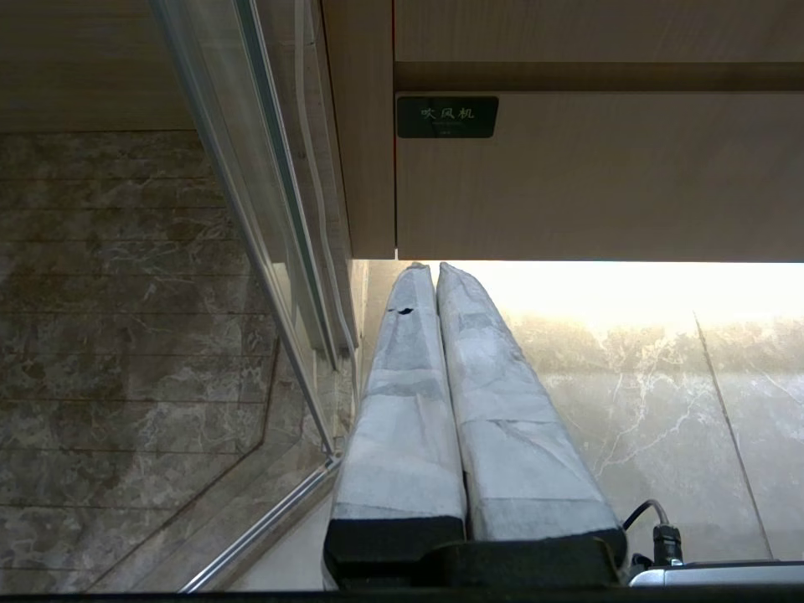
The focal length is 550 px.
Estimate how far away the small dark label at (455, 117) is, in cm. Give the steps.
Actual size ≈ 9.3 cm
Edges: (396, 117), (495, 117)
Apparent size = 495 − 396 = 99 px
Distance from the camera = focal length × actual size ÷ apparent size = 550 × 9.3 ÷ 99 = 51.7 cm
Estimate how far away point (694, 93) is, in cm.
49.3
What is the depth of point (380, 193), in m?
0.60
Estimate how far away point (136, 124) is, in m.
1.08
